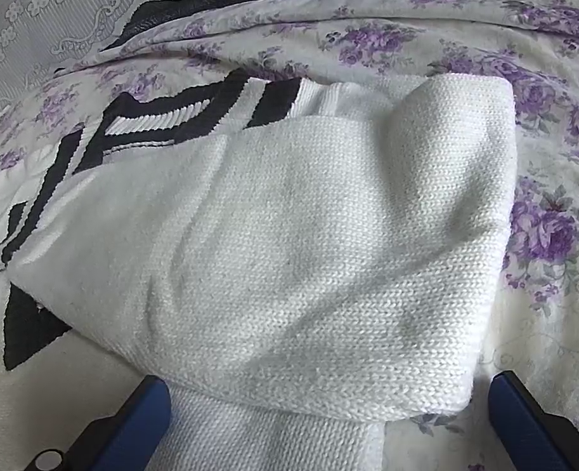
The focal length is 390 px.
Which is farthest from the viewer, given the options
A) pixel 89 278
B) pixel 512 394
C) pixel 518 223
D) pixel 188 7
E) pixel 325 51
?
pixel 188 7

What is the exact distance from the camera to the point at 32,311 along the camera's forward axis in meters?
0.172

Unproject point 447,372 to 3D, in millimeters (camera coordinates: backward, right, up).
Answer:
(-95, 42, -37)

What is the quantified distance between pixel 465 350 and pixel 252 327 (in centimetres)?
6.5

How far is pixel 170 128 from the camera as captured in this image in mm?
264

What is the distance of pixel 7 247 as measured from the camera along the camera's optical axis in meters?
0.218

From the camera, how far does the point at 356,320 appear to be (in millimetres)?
114

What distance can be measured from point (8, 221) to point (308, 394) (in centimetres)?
28.6

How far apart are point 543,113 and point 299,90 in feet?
0.437

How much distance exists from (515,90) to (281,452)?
0.192 meters

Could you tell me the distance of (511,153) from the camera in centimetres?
13.7

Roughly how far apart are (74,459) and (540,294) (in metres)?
0.136

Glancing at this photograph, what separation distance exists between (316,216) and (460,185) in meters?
0.056

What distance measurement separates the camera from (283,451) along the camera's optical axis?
9.6 centimetres

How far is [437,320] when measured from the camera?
0.343 ft

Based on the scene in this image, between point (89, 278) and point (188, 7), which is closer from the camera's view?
point (89, 278)

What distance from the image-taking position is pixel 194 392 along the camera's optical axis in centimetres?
11.5

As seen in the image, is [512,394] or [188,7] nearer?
[512,394]

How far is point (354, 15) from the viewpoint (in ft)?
0.831

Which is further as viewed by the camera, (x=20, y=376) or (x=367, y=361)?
(x=20, y=376)

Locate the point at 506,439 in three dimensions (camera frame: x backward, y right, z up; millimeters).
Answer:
(-78, 53, -51)

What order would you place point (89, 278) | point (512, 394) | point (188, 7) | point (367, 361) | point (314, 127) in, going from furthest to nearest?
point (188, 7)
point (314, 127)
point (89, 278)
point (367, 361)
point (512, 394)

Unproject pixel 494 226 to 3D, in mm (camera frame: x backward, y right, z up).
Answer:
(-118, 67, 4)
